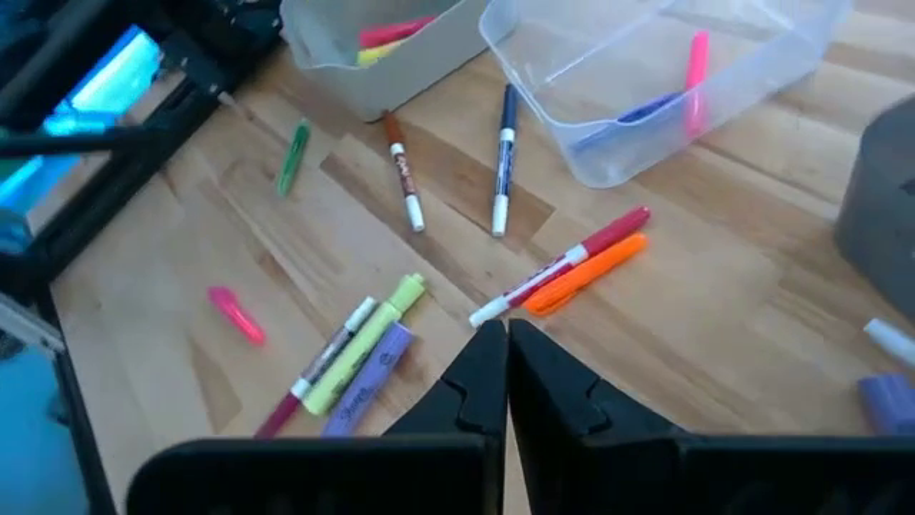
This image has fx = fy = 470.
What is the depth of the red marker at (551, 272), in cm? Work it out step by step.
True span ≈ 13.7 cm
Edge pixels: (471, 324), (648, 211)
Span in the image = √((648 - 471)² + (324 - 211)²) = 210 px
Distance = focal length · true span / span in the image = 470 · 13.7 / 210 = 30.7 cm
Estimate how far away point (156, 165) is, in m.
0.56
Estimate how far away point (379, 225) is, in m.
0.39
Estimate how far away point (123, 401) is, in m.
0.42
